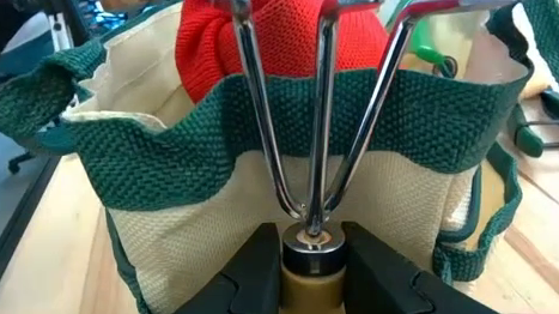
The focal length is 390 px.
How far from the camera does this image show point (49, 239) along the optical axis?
298 mm

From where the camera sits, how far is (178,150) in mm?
94

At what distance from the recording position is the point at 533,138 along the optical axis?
0.261 metres

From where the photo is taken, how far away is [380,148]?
97 millimetres

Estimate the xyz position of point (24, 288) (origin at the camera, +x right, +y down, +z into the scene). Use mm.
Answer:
(-172, 89, 257)

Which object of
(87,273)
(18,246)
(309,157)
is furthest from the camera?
(18,246)

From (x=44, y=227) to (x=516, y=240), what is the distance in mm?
338

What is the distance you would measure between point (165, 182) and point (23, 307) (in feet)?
0.715

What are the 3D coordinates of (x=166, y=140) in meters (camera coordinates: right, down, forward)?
(-0.027, -0.004, 0.093)

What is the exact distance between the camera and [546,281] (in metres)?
0.190

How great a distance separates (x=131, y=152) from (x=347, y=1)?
2.33 inches

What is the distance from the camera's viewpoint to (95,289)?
24.4cm

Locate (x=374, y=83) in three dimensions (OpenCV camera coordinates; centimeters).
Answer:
(2.2, -1.7, 9.1)

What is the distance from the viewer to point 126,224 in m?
0.102

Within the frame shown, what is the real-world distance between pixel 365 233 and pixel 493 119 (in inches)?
1.53

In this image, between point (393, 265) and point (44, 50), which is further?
point (44, 50)

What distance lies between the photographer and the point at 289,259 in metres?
0.091

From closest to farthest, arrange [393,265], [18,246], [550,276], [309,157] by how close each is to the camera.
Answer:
[393,265] → [309,157] → [550,276] → [18,246]

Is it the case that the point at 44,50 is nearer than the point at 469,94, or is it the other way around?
the point at 469,94

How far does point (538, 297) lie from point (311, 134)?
163mm

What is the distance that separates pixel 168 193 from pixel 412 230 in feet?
0.210

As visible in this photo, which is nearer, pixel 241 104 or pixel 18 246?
pixel 241 104

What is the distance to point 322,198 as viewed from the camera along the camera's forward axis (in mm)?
93
